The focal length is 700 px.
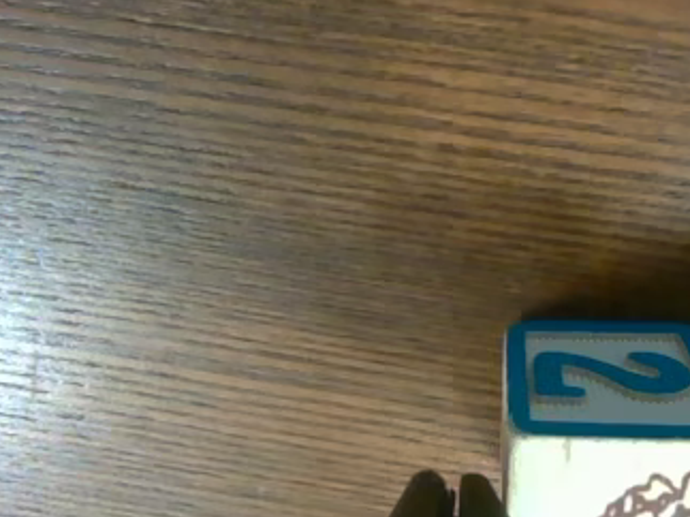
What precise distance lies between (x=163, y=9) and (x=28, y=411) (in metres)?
0.07

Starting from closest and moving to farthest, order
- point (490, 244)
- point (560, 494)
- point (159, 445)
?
point (560, 494)
point (490, 244)
point (159, 445)

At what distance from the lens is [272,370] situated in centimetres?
11.7

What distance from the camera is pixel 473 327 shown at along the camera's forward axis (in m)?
0.11

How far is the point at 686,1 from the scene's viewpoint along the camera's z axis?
8.3cm

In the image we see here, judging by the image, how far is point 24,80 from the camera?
0.350 ft

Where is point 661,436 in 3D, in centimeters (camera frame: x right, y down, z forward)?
(3.6, 2.0, 7.4)

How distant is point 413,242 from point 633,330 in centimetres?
3.5

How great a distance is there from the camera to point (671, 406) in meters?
0.08

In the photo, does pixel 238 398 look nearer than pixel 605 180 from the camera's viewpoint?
No

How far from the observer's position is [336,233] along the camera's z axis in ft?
0.34

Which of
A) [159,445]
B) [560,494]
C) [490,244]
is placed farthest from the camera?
[159,445]

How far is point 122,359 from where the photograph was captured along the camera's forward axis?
0.400ft

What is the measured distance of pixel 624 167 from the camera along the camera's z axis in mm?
92

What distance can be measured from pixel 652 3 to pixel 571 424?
5.4 centimetres

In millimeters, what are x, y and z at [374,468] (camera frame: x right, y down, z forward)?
(6, 36, 120)

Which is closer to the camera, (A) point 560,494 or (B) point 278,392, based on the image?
(A) point 560,494

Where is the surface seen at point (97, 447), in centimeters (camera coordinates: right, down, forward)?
(-4.3, 3.3, 13.0)

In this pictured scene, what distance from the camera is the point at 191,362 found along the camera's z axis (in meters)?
0.12

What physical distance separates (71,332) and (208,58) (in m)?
0.05

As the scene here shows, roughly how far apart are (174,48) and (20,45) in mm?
23

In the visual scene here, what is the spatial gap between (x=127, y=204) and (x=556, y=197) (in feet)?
0.21
